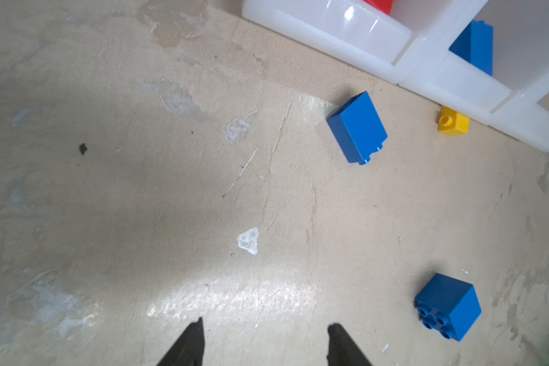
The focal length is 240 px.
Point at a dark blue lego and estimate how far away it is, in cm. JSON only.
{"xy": [355, 124], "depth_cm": 17.6}
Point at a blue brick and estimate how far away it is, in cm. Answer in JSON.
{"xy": [472, 45], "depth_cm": 19.3}
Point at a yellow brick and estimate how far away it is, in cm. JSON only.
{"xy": [453, 124], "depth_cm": 22.2}
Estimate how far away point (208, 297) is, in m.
0.157
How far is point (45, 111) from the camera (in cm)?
12.1
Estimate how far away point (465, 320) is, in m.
0.213
